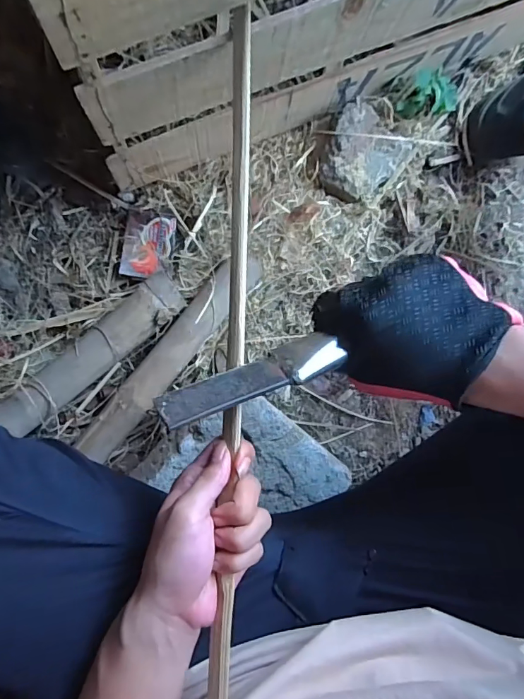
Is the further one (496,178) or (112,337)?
(496,178)

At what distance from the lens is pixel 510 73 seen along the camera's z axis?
2.071 feet

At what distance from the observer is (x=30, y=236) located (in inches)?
23.19

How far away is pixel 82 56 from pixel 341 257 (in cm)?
35.9

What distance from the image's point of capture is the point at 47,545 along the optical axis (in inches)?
11.13

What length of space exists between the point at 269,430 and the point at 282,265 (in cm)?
23.1

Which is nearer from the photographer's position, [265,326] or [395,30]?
[395,30]

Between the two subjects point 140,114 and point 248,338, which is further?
point 248,338

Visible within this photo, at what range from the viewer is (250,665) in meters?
0.297

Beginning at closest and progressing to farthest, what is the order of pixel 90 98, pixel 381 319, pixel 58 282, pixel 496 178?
pixel 381 319
pixel 90 98
pixel 58 282
pixel 496 178

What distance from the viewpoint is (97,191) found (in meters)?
0.600

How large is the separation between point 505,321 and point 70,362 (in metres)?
0.458

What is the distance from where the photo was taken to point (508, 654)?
30.5cm

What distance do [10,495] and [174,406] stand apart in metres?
0.126

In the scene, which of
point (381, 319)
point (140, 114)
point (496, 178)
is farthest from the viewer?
point (496, 178)

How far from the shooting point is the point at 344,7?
42.0 cm

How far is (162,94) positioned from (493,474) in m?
0.441

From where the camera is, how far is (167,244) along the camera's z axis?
0.587 metres

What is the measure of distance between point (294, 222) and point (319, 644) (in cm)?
47.5

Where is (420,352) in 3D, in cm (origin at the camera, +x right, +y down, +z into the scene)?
(10.4, 0.6, 30.7)

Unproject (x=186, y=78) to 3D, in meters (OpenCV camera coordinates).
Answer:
(-0.069, -0.231, 0.417)

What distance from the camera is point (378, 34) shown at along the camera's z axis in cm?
48.0

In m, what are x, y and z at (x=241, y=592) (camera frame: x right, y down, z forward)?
(-0.018, 0.196, 0.329)
